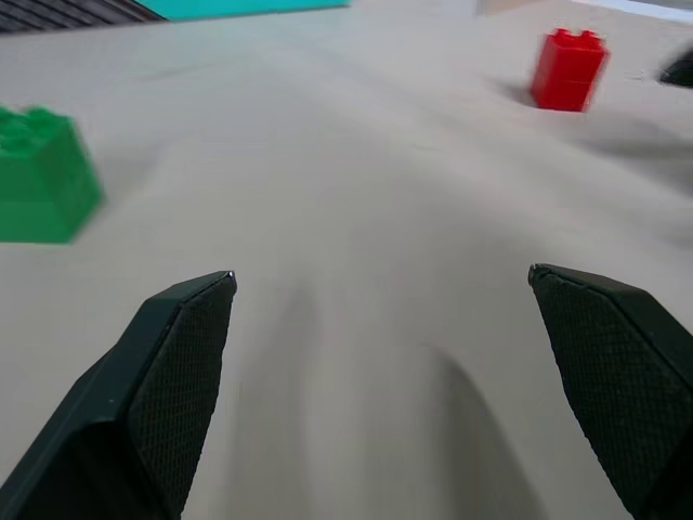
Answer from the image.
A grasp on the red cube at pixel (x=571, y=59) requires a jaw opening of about 4 cm.
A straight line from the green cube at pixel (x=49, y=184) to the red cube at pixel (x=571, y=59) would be 28 cm long.
